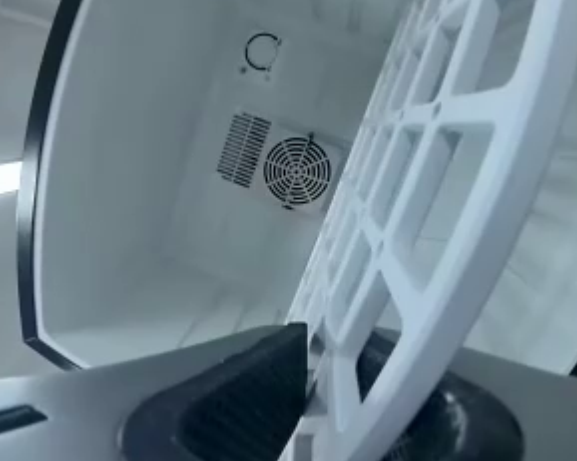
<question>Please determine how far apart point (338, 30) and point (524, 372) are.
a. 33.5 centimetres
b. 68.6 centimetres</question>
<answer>a.</answer>
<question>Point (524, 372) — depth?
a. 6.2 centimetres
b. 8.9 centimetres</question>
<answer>a.</answer>
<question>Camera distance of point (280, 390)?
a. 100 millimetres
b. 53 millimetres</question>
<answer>a.</answer>
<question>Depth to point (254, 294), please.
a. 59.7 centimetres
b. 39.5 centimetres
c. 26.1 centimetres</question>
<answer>b.</answer>
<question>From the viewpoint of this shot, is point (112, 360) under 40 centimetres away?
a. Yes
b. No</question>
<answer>a.</answer>
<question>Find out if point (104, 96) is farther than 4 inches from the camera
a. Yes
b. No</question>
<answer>a.</answer>
